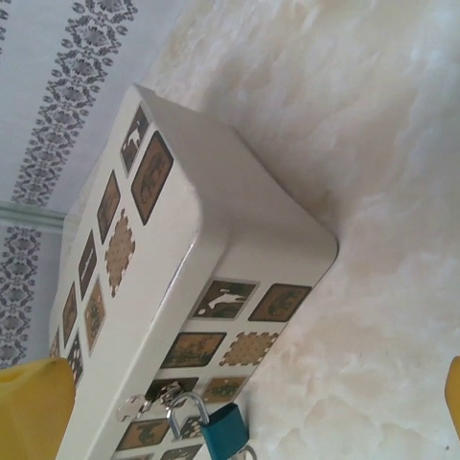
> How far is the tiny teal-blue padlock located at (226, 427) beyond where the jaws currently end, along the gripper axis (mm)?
78 millimeters
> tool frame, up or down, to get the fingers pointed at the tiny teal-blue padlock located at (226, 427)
Down
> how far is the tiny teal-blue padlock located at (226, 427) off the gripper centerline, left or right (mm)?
Left by 18 millimeters
